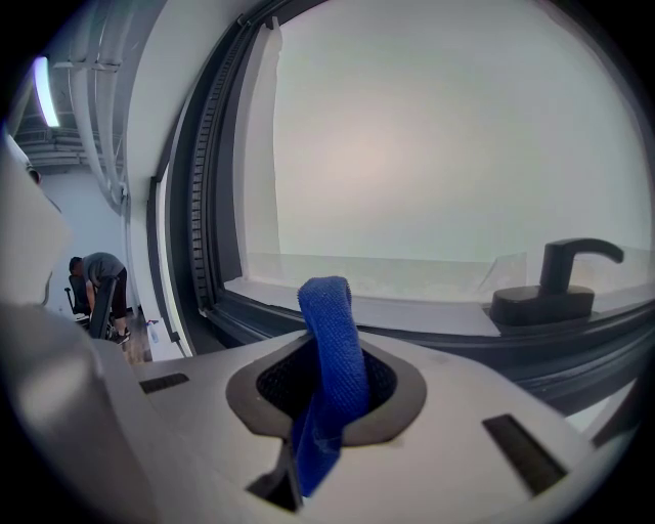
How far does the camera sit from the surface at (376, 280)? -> That's 0.153 m.
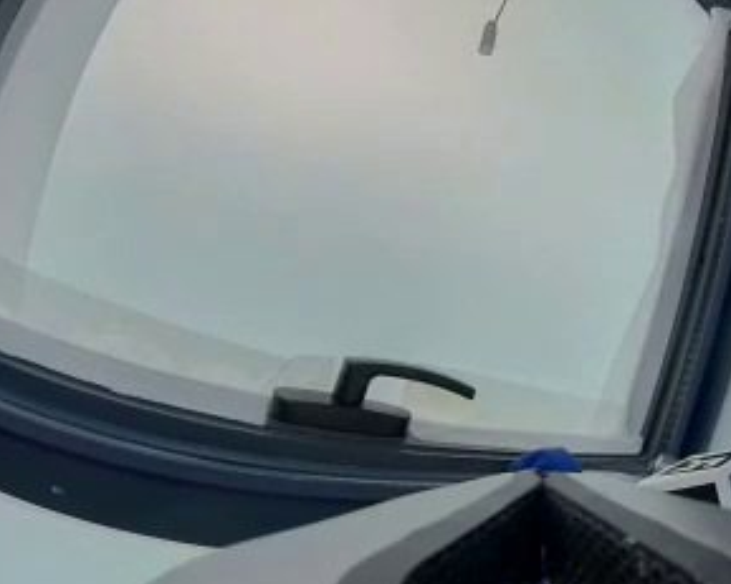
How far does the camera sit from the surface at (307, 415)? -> That's 0.320 m.
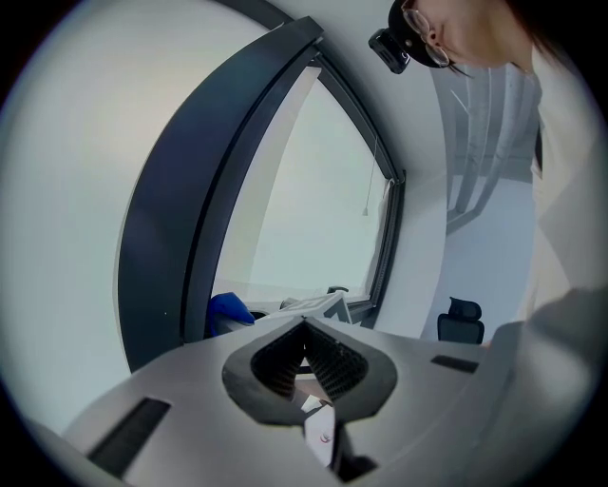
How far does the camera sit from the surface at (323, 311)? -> That's 0.119 m.
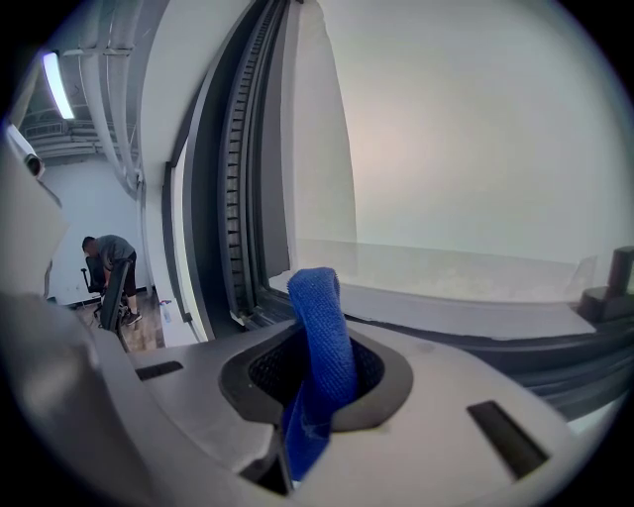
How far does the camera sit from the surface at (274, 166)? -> That's 0.162 m.
